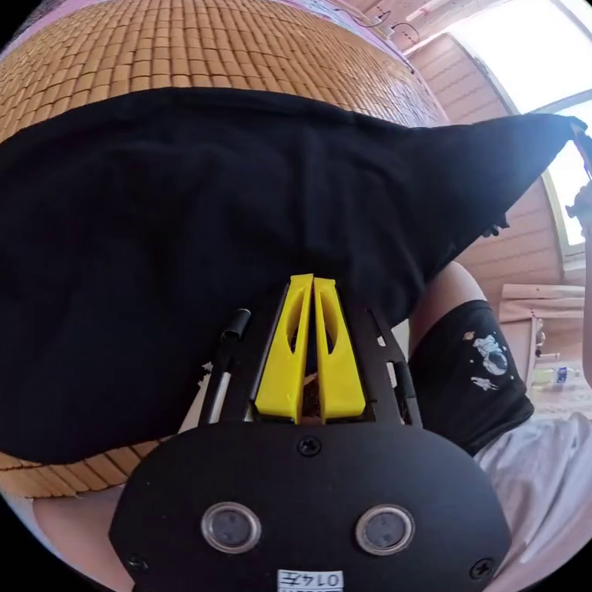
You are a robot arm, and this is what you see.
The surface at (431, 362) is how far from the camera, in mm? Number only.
288
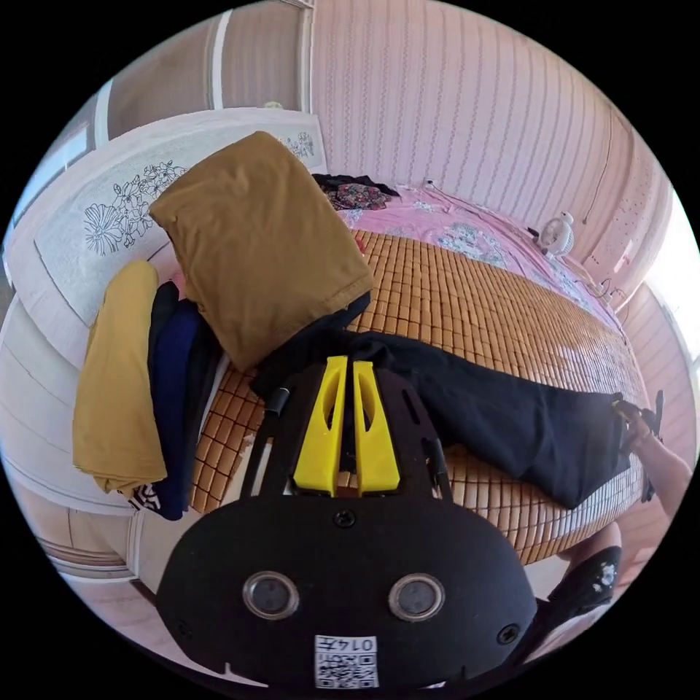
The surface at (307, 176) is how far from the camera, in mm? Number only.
222
